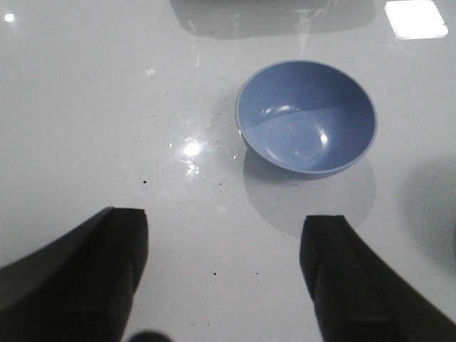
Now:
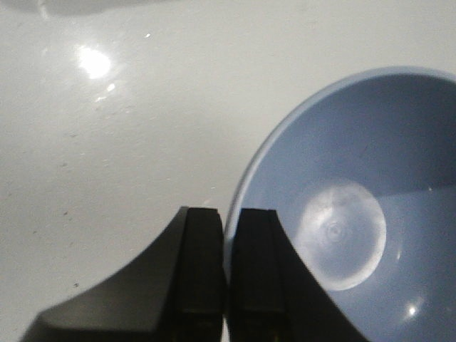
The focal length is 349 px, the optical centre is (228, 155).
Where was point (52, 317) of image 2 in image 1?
on the gripper
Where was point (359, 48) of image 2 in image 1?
[446, 66]
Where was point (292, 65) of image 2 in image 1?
[390, 71]
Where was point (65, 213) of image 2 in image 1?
[221, 141]
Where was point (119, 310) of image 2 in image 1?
on the gripper
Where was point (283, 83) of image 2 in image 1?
[383, 82]
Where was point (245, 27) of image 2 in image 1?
[354, 46]
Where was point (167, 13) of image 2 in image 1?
[299, 35]
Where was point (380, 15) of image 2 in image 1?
out of view
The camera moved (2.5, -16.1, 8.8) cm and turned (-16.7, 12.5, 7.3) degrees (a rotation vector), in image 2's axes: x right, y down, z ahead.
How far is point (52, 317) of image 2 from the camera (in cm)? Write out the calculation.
In image 1: it moves with the camera, so can't triangulate
Estimated depth ~ 6.1 cm
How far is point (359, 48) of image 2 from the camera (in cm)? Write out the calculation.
In image 1: (446, 66)
Lens distortion: small
Corrected for the turn = (446, 66) rotated by (16.7, -12.5, -7.3) degrees = (353, -62)
Parallax in y = -62 - 48 = -110 px
Pixels from centre = -62 - 155 = -217 px
Depth = (focal length * move down - pixels from centre * move ahead) / parallax = (349 * (-16.1) - (-217) * 8.8) / (-110) = (-5618.9 - (-1909.6)) / (-110) = -3709.3 / (-110) = 33.7 cm
